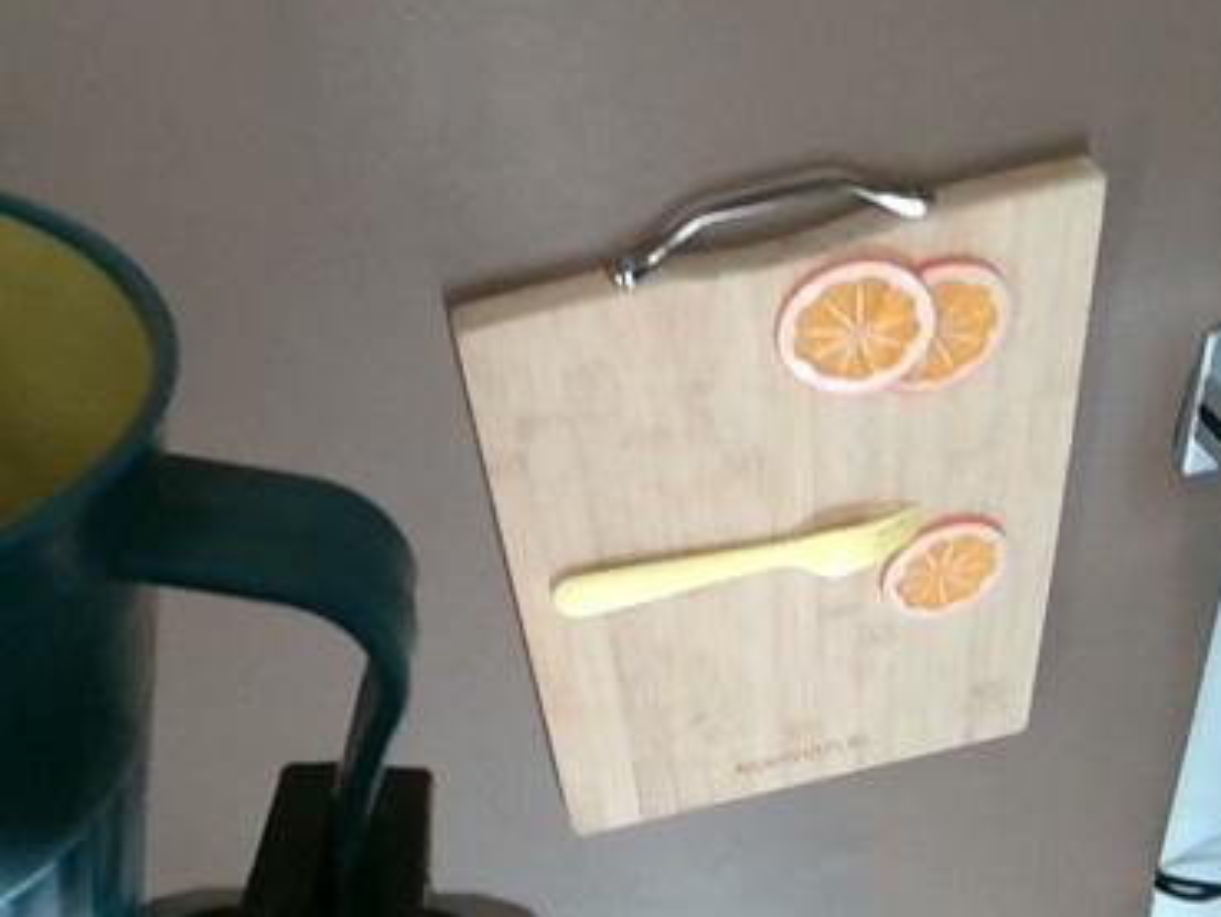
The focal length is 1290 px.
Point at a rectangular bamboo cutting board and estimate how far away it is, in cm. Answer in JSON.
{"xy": [646, 425], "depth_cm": 49.5}
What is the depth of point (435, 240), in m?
0.452
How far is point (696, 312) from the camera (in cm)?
46.5
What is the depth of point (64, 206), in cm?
42.6
